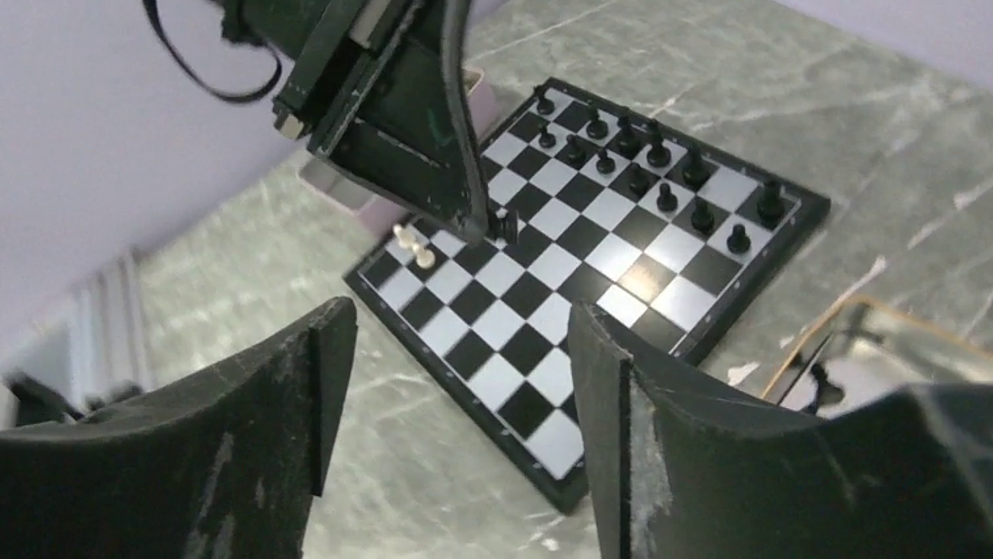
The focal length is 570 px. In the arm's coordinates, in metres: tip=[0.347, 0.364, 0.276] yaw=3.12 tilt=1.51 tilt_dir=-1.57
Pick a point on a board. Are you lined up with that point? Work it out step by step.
Board: pixel (605, 251)
Spot straight below the gripper: (602, 514)
Error right in the picture ≈ 0.027 m
Error up in the picture ≈ 0.181 m
Picture right, in the arm's axes = (cos(yaw), sin(yaw)) = (cos(3.12), sin(3.12)) = (-1.000, 0.022)
Picture up, in the arm's axes = (-sin(yaw), cos(yaw)) = (-0.022, -1.000)
Move = error right × picture right + error up × picture up = 0.027 × (-1.000, 0.022) + 0.181 × (-0.022, -1.000) = (-0.031, -0.180) m
New position = tip + move = (0.347, 0.364) + (-0.031, -0.180) = (0.316, 0.184) m
Distance to move = √((-0.031)² + (-0.180)²) = 0.183 m
Lined up (within 0.02 m)? 0.183 ≥ 0.02, so no
